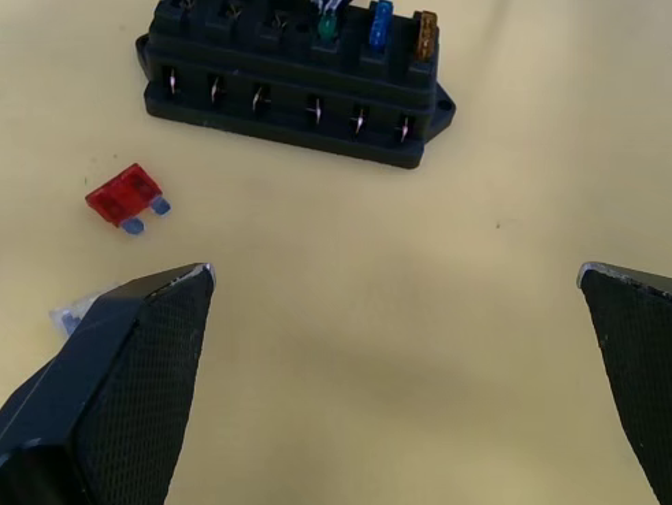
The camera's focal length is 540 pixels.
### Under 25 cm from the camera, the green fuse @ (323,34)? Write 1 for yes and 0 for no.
1

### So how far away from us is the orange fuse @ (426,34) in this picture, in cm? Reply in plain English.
From the lens, the orange fuse @ (426,34) is about 16.7 cm away.

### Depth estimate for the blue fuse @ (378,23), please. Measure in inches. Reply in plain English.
In camera coordinates, the blue fuse @ (378,23) has a depth of 6.6 in.

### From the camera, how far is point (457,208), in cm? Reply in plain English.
The camera sees point (457,208) at a depth of 18.1 cm.

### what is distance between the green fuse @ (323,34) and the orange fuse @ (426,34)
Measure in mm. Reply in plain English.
The estimated distance from the orange fuse @ (426,34) to the green fuse @ (323,34) is 32 mm.

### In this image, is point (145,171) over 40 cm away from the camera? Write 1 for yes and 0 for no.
0

